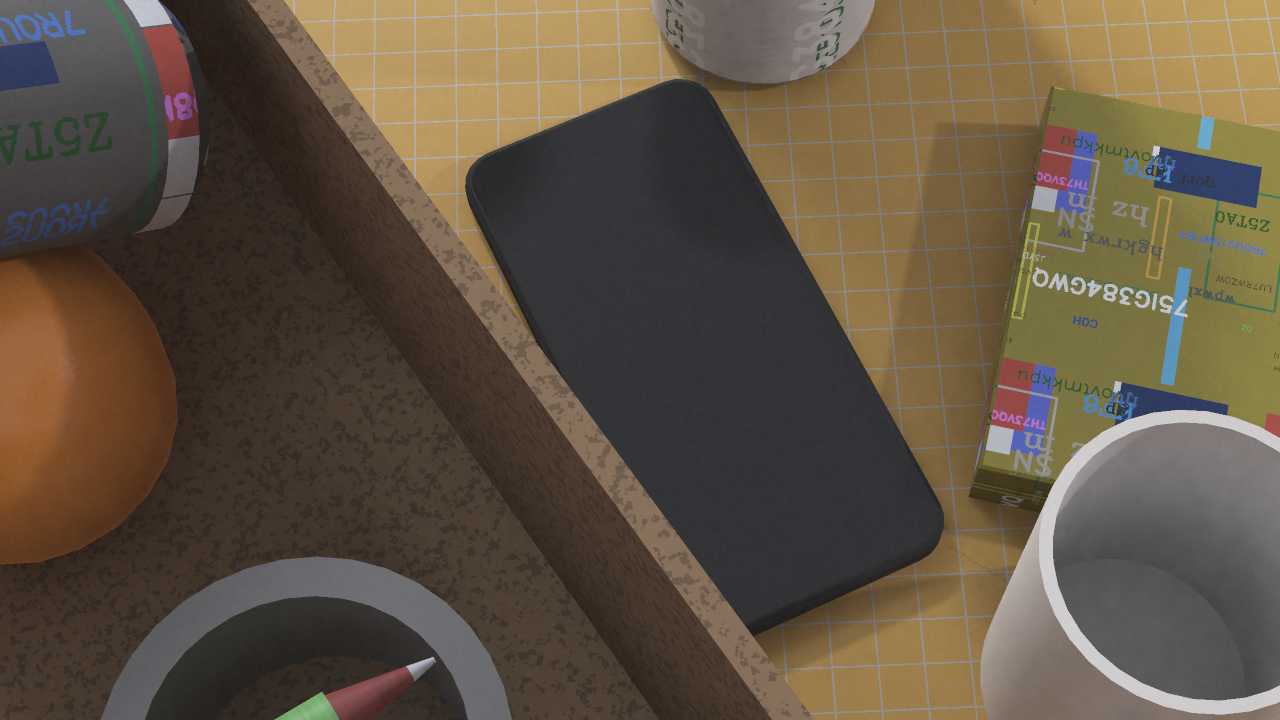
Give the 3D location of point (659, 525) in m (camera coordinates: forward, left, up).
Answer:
(0.449, -0.004, -0.034)

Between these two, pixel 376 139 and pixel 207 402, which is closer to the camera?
pixel 376 139

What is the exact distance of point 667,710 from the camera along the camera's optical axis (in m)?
0.533

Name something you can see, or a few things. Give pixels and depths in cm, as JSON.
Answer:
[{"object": "phone", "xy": [705, 350], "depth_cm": 58.8}]

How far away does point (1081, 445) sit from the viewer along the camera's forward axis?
0.560 meters

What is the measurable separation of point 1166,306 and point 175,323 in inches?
10.42

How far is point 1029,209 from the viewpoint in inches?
23.20

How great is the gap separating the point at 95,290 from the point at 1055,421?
0.241 m

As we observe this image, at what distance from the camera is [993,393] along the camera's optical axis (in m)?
0.567

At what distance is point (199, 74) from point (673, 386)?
5.95 inches

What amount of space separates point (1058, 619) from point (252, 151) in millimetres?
275

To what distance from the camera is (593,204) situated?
60.6 centimetres

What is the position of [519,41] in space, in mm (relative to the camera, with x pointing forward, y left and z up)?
(638, 35, 92)

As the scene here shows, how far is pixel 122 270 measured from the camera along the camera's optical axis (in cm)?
60.5

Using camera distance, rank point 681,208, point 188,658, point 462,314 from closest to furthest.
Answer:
point 462,314, point 188,658, point 681,208

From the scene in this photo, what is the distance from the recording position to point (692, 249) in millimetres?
600

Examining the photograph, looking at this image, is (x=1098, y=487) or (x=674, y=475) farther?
(x=674, y=475)

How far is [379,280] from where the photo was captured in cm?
55.7
